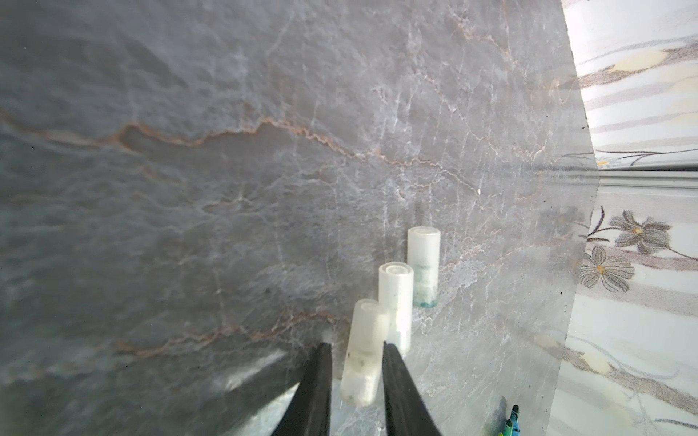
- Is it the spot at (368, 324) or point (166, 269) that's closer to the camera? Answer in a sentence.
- In the depth comparison of the spot at (368, 324) and point (166, 269), the closer one is point (166, 269).
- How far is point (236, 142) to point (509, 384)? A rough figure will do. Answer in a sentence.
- The straight-line distance between point (236, 142) and point (509, 384) is 366 mm.
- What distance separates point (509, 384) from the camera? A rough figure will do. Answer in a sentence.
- From the viewpoint of this photo, point (509, 384) is 285 mm away.
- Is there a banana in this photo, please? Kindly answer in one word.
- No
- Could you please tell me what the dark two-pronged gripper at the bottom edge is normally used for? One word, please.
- Grasping
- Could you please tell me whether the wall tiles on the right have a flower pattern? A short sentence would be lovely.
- Yes, the tiles on the right are decorated with flowers.
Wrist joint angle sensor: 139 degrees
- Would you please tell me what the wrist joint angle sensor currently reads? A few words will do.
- It reads 139 degrees.
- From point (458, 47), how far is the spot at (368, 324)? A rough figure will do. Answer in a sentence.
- distance from point (458, 47) to the spot at (368, 324) is roughly 138 mm
